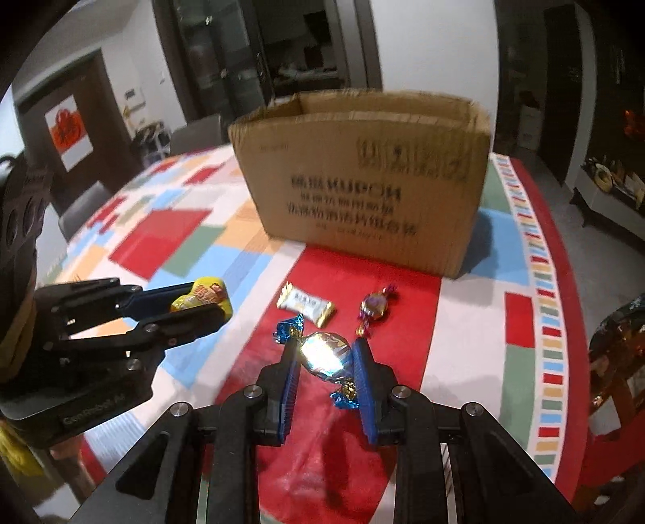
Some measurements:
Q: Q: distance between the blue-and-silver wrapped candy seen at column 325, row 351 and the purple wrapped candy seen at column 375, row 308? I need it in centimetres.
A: 9.9 centimetres
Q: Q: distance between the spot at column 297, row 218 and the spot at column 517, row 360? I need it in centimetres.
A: 25.7 centimetres
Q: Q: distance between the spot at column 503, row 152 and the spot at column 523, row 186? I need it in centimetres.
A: 143.2 centimetres
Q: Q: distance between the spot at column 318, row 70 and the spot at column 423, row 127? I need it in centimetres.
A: 375.0 centimetres
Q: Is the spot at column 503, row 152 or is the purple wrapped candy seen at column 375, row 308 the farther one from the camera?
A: the spot at column 503, row 152
